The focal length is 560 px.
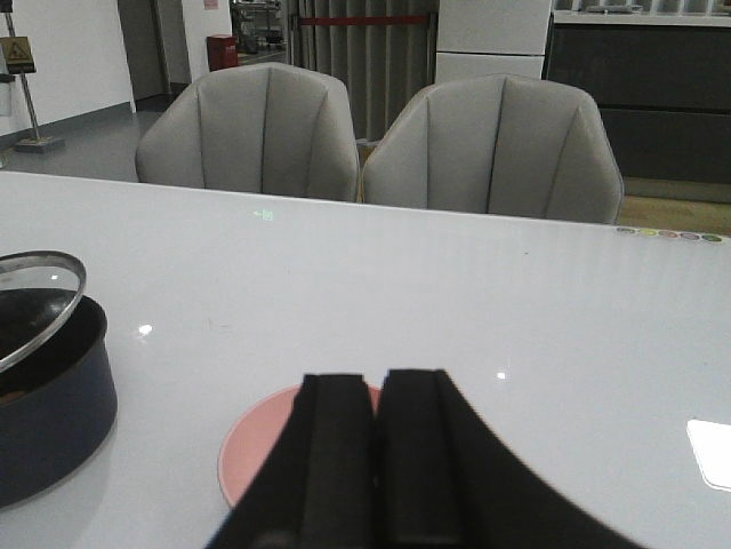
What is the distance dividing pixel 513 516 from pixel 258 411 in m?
0.350

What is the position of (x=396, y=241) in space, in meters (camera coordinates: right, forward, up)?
(0.049, 0.786, 0.027)

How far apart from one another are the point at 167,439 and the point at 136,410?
0.166ft

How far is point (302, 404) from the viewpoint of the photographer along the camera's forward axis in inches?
4.00

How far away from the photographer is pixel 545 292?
25.89 inches

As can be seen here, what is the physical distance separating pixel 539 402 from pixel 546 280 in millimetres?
232

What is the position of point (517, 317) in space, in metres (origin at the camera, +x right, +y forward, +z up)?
(0.168, 0.609, -0.060)

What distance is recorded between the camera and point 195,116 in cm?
122.6

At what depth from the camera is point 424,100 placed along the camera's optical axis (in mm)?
1145

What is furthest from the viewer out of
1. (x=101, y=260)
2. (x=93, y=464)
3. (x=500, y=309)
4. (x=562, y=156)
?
(x=562, y=156)

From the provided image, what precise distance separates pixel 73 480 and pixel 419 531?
1.352 feet

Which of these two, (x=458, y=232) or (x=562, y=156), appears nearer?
(x=458, y=232)

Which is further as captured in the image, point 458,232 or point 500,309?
point 458,232

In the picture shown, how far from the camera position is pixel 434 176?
3.789 ft

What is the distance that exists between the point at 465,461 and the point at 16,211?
0.994 meters

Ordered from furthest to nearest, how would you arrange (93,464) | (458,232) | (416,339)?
1. (458,232)
2. (416,339)
3. (93,464)

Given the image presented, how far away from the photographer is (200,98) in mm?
1226

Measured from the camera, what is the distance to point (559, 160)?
1065 mm

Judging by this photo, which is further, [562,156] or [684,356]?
[562,156]

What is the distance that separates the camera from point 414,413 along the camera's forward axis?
0.099 meters

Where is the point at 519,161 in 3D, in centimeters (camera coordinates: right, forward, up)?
(31.0, 111.4, 19.6)

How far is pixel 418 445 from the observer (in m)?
0.091

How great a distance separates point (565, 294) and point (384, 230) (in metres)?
0.279
